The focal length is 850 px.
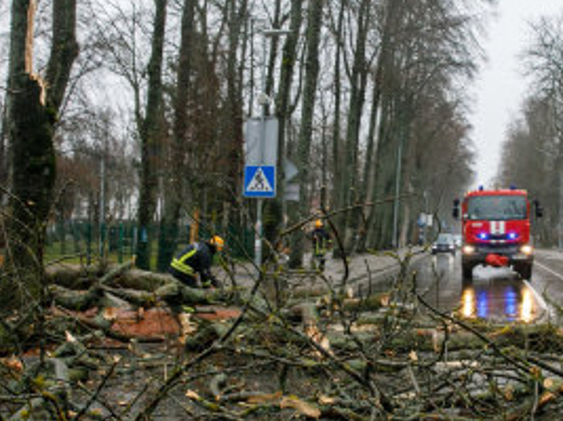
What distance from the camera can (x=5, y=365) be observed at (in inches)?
235

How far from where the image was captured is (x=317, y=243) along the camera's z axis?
7.29m

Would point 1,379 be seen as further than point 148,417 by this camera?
Yes

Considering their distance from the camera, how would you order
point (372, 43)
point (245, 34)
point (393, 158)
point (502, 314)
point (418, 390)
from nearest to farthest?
1. point (418, 390)
2. point (502, 314)
3. point (245, 34)
4. point (372, 43)
5. point (393, 158)

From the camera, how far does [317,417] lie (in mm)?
5750

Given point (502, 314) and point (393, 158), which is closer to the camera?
point (502, 314)

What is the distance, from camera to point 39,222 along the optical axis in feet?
29.8

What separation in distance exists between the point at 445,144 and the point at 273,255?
61.2 m

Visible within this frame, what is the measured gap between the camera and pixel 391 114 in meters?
46.3

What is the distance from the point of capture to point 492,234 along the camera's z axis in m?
26.9

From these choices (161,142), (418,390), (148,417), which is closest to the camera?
(148,417)

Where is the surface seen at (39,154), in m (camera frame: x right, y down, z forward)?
(-3.12, -0.71, 11.50)

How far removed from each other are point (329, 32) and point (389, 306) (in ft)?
93.4

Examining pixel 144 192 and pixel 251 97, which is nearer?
pixel 144 192

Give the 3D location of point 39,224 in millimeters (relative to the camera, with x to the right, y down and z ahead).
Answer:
(-2462, 151, 9033)

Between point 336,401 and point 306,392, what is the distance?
2.41ft

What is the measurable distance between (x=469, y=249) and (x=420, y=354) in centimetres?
2043

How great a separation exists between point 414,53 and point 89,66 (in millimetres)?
13944

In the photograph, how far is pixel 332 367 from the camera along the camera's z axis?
19.7ft

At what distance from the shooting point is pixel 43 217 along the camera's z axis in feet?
34.7

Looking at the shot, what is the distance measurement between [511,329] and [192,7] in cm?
1643

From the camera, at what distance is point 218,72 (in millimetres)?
22529

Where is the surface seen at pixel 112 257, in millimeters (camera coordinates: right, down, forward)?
(-2680, 776, 14014)
